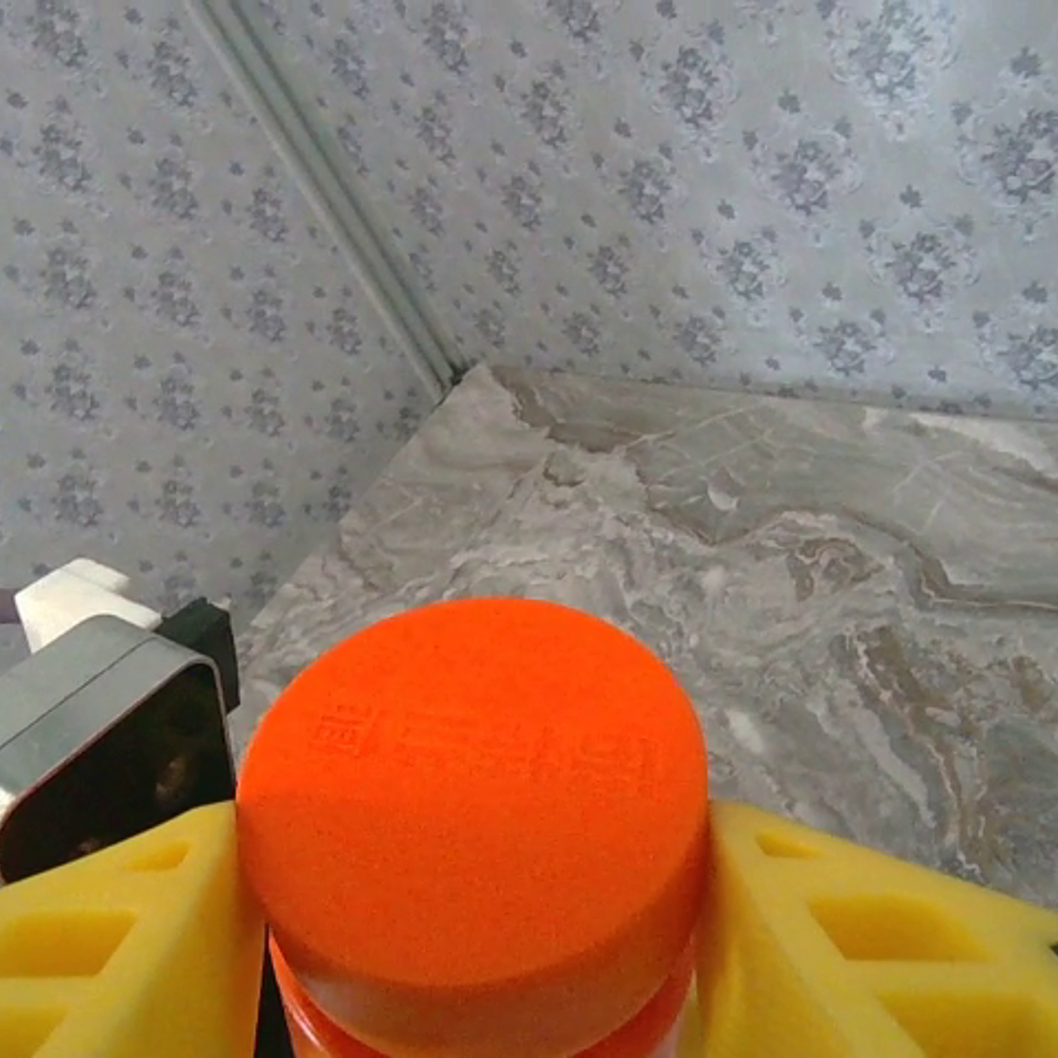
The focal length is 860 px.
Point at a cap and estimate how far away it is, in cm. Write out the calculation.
Pixel: (472, 759)
Edge pixels: (239, 827), (708, 827)
Span in the image = 708 - 239 = 469 px
Actual span ≈ 4.7 cm
Depth = focal length * actual span / span in the image = 860 * 4.7 / 469 = 8.6 cm
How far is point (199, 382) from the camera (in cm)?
74.8
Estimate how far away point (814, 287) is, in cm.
56.4
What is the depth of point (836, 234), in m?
0.526
